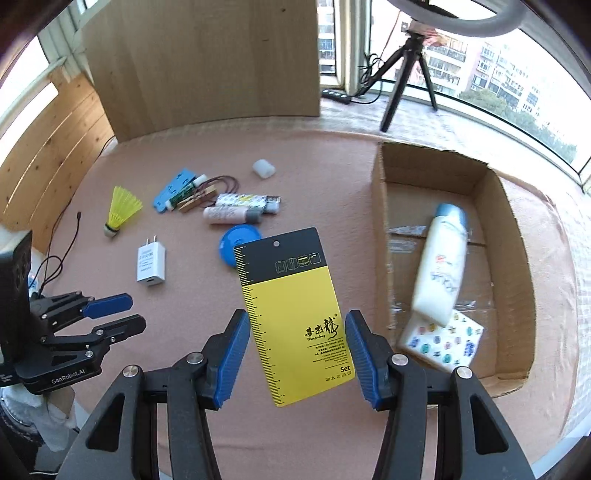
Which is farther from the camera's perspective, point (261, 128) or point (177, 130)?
point (177, 130)

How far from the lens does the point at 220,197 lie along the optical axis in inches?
10.83

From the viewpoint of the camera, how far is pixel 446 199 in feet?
0.82

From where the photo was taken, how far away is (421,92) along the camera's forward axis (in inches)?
13.97

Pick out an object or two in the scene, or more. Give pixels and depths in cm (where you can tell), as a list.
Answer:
- white bottle [441,262]: 17.0 cm
- cardboard box [517,259]
- yellow-and-black card [292,318]: 12.0 cm

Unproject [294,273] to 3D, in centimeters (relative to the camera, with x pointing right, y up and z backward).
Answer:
(-0.1, -1.0, -12.6)

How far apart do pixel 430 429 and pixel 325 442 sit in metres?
0.11

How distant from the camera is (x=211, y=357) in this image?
0.08 metres

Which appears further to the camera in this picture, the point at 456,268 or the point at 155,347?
the point at 155,347

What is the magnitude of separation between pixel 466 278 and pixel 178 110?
57.7cm

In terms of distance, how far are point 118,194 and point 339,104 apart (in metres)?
0.42

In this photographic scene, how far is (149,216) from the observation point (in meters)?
0.29

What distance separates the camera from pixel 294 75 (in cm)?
28.7

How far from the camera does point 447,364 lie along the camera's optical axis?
0.490 feet

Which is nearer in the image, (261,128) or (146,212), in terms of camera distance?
(146,212)

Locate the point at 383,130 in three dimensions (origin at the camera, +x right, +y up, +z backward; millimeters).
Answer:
(146, 211, -320)

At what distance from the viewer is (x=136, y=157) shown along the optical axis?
1.235 feet

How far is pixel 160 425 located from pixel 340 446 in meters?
0.20
